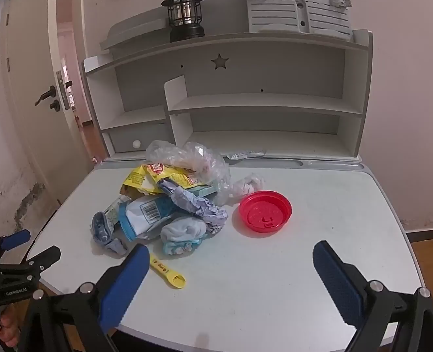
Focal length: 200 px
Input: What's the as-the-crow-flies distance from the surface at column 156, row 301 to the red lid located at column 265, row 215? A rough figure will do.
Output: I get 22 cm.
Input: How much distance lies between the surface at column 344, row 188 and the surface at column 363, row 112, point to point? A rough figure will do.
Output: Just about 20 cm.
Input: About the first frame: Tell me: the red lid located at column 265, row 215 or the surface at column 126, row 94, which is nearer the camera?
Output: Looks like the red lid located at column 265, row 215.
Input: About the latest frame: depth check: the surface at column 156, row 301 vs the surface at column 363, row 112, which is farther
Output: The surface at column 363, row 112 is further.
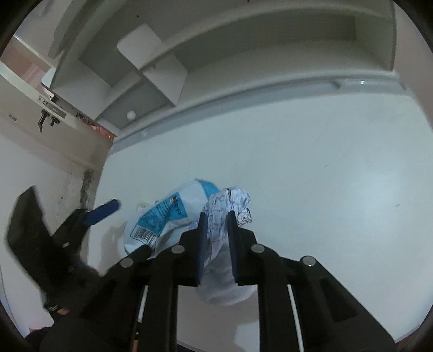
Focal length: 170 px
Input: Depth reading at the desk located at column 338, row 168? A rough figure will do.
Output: The camera is 15 cm from the desk located at column 338, row 168.
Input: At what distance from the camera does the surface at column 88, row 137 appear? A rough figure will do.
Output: Maybe 58 cm.
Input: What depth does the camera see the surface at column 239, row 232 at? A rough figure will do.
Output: Roughly 10 cm.
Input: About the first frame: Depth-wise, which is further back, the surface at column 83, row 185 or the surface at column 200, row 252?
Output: The surface at column 83, row 185 is the farther one.
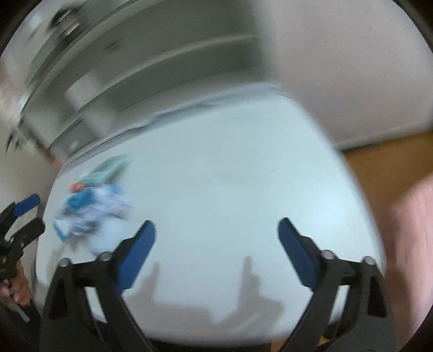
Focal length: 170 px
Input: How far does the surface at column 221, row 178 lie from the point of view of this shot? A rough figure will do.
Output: About 23 cm.
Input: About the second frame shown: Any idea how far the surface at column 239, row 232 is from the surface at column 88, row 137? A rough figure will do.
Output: They're about 80 cm apart.
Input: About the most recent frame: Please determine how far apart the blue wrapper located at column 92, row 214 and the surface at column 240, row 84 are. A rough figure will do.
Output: I get 41 cm.
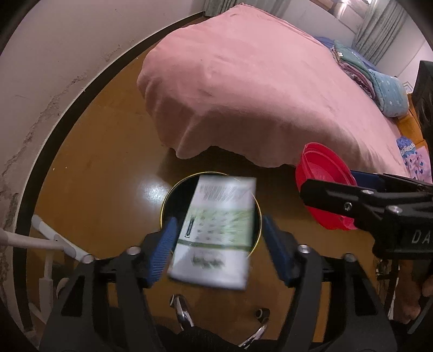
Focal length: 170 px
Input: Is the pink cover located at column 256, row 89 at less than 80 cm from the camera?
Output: Yes.
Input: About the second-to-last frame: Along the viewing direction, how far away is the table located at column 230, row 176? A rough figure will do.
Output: About 22 cm.
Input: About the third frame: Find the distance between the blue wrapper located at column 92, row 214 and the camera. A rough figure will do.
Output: About 19 cm from the camera.
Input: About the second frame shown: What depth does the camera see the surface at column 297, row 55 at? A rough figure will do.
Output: The surface at column 297, row 55 sits about 23 cm away.
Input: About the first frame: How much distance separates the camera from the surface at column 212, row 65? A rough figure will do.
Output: 54 cm from the camera.
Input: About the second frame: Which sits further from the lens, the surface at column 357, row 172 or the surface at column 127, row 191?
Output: That would be the surface at column 127, row 191.
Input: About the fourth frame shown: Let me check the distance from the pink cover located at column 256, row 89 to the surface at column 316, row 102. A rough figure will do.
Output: My estimate is 20 cm.
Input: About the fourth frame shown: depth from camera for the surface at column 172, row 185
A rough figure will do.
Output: The camera is 60 cm from the surface at column 172, row 185.
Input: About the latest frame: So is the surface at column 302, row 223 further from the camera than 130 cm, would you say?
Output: No.
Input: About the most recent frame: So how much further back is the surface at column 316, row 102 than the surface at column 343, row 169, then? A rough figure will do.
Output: Approximately 24 cm.
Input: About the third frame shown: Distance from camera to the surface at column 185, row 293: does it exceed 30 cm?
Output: No.
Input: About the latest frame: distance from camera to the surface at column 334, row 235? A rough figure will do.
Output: 70 cm or so.
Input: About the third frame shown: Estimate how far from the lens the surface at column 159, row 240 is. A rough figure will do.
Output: It's roughly 20 cm from the lens.
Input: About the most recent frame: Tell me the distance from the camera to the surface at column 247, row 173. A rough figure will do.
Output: The depth is 70 cm.
